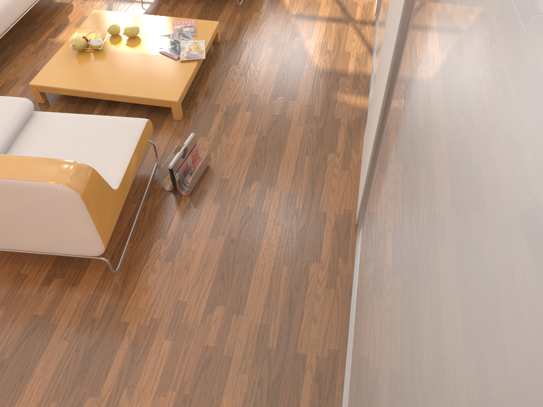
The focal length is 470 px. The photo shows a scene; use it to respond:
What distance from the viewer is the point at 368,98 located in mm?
3171

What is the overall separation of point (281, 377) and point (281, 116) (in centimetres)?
169

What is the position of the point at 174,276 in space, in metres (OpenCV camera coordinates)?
(-0.46, 0.35, 2.26)

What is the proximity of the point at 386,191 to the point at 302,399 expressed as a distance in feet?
3.11

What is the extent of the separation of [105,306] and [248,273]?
67 centimetres

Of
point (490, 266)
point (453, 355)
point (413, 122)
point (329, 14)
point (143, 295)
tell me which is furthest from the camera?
point (329, 14)

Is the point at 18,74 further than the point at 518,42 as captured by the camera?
Yes

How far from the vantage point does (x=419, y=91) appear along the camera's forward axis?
3.60 feet

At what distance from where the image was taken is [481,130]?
0.57 metres

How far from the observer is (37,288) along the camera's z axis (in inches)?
87.2

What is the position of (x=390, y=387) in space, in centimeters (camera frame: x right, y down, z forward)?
(24, 37, 93)

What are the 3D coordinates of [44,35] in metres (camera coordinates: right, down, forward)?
(-1.79, -1.32, 3.70)

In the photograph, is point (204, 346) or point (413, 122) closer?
point (413, 122)

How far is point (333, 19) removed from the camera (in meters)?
3.86

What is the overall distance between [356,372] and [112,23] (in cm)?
310

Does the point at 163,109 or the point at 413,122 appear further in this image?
the point at 163,109

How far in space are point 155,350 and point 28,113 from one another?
142 centimetres

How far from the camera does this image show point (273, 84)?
10.7 feet

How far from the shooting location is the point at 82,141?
7.73 feet

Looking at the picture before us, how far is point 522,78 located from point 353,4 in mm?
3933

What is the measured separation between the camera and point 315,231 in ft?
7.99

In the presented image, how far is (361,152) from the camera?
2.82 metres

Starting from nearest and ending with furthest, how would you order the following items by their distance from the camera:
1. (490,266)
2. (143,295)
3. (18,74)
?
(490,266) < (143,295) < (18,74)
